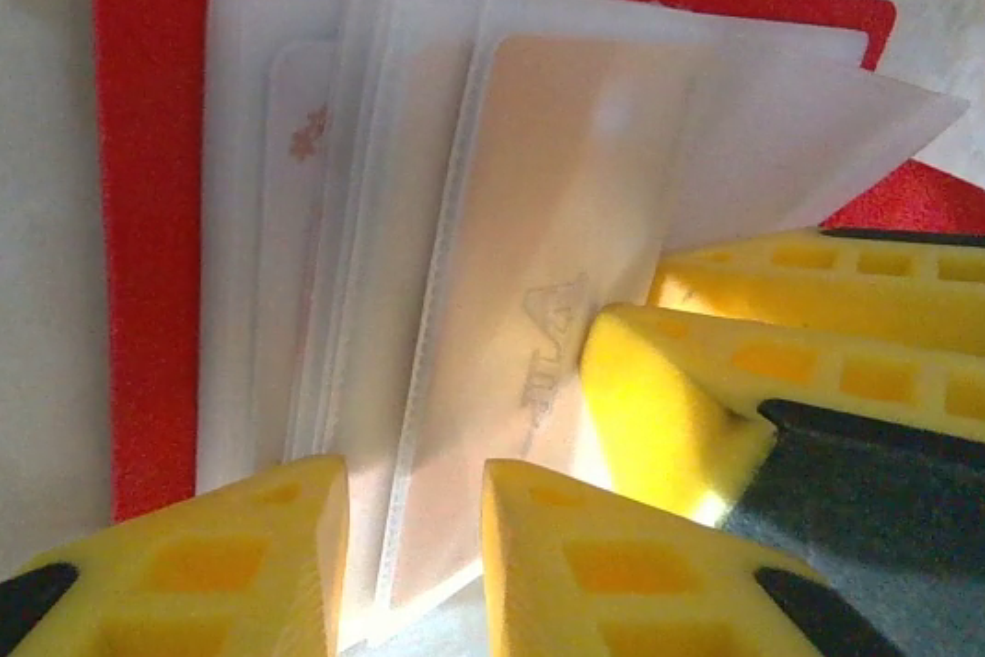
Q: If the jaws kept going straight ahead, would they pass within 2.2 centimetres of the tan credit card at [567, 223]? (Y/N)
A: N
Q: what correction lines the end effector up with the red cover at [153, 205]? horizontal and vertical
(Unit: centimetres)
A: 2.7 centimetres to the left; 4.1 centimetres up
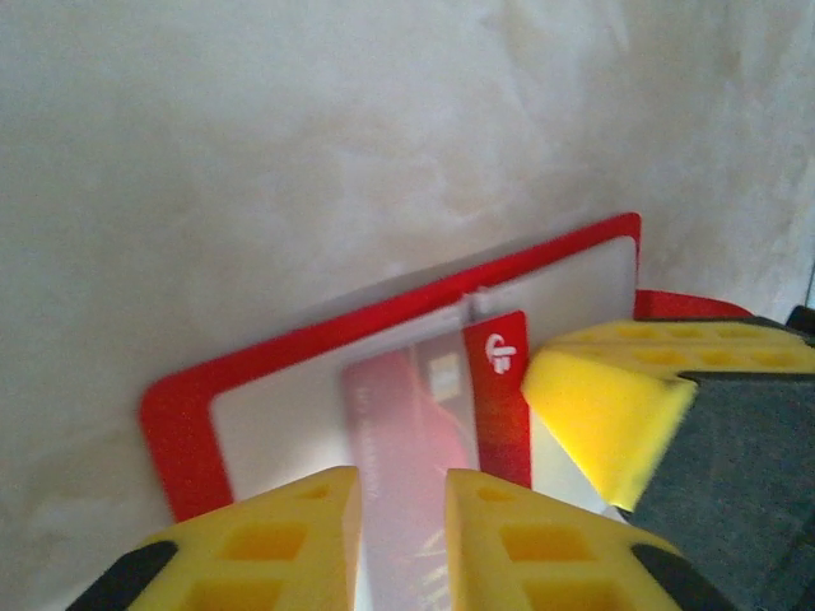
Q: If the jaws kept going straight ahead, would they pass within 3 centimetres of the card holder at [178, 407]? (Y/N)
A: N
